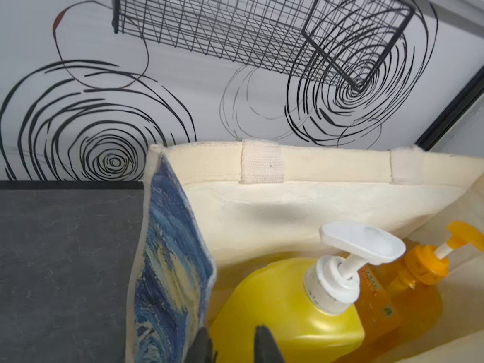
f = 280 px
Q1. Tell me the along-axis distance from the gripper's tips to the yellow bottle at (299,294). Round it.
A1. 9 cm more.

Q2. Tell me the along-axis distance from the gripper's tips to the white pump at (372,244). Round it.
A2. 7 cm more.

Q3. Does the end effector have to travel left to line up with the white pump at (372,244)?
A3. No.

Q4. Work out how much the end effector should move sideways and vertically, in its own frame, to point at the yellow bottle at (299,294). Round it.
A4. Move 5 cm right and 8 cm down.

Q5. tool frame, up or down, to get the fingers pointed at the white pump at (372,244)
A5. Shift down.

